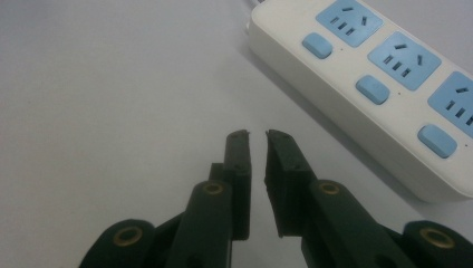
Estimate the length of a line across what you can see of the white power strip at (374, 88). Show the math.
Real size ≈ 7.3 cm
Opposite edges: (341, 127), (418, 40)
Size in pixels = √((418 - 341)² + (127 - 40)²) = 116 px
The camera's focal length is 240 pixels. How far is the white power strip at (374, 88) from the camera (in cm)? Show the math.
Depth = focal length · real size / size in pixels = 240 · 7.3 / 116 = 15.1 cm
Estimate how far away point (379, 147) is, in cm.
14.1
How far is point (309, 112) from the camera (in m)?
0.165
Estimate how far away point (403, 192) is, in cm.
14.7
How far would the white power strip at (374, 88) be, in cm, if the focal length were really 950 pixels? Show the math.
Depth = focal length · real size / size in pixels = 950 · 7.3 / 116 = 59.8 cm
